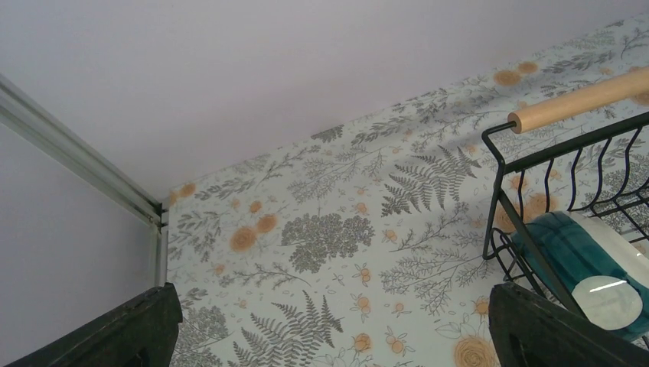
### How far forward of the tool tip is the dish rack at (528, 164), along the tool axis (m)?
0.188 metres

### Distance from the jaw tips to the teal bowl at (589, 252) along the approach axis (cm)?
13.2 centimetres

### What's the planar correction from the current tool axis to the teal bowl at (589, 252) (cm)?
right: 19.5 centimetres, down: 8.0 centimetres

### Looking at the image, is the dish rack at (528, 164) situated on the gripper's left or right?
right

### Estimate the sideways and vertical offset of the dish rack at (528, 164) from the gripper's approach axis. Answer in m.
right: 0.166 metres, down: 0.032 metres

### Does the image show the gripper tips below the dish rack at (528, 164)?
yes

